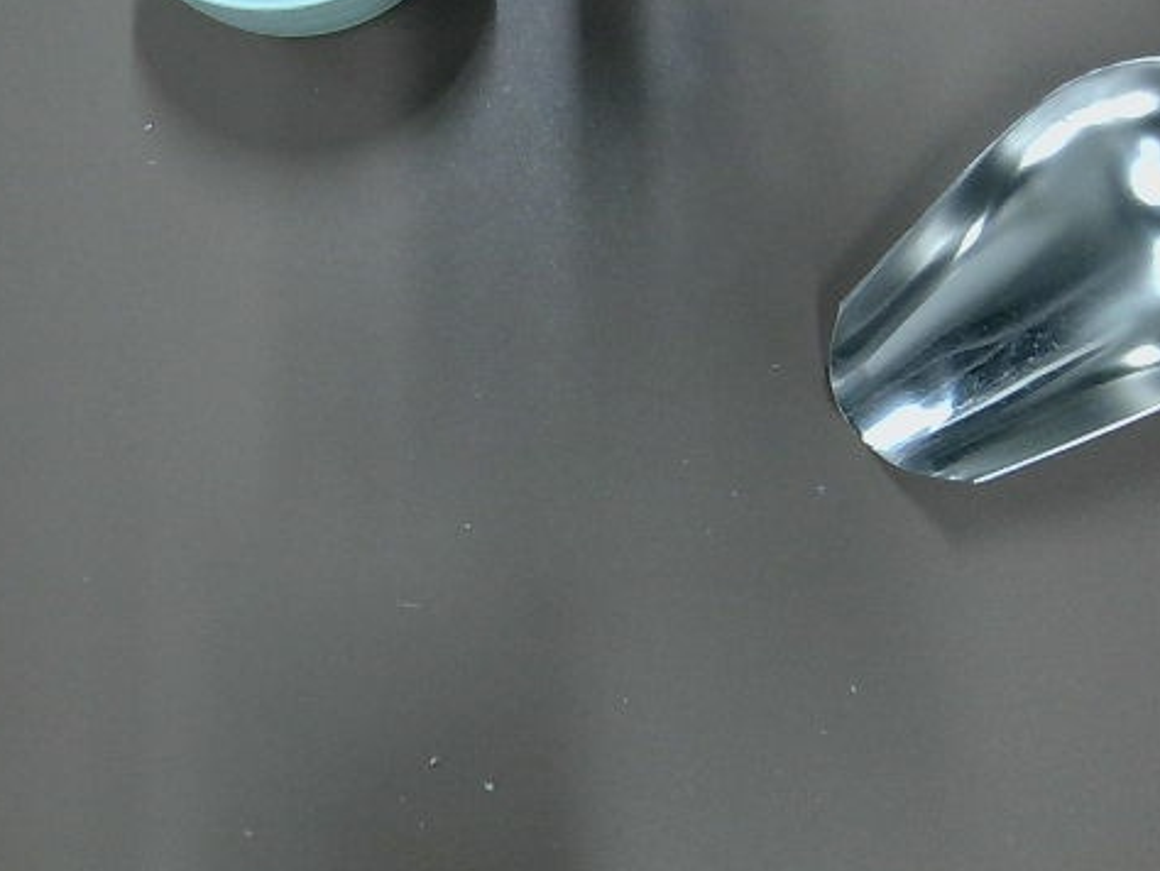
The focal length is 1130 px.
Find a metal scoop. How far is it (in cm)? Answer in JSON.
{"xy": [1033, 272], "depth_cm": 34.6}
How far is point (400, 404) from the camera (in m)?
0.386
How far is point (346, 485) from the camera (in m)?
0.383
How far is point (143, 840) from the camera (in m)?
0.369
